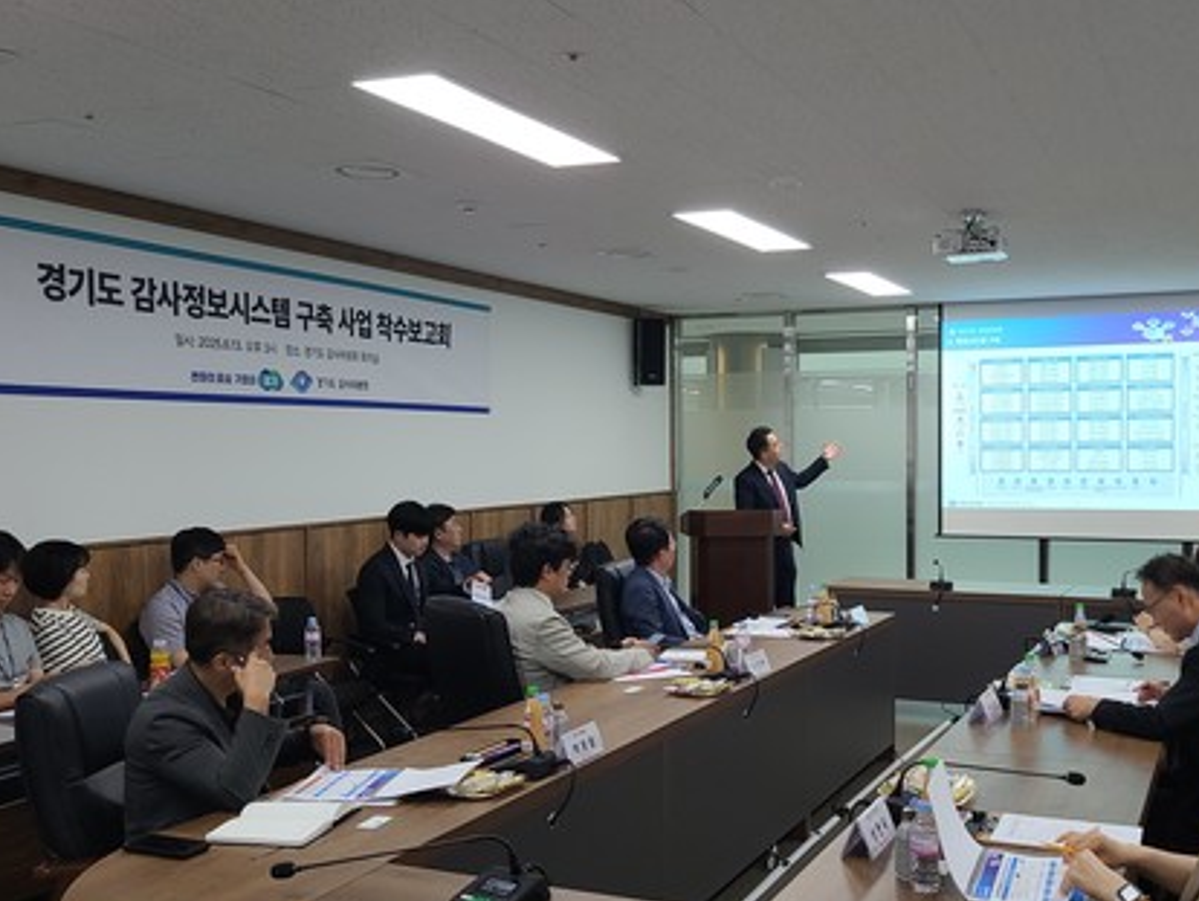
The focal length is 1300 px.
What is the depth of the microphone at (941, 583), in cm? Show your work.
Edges: (936, 557), (936, 610)
Actual size across the line of sight ≈ 32.6 cm
Apparent size = 610 − 557 = 53 px
Depth = focal length × actual size ÷ apparent size = 1300 × 32.6 ÷ 53 = 799.6 cm
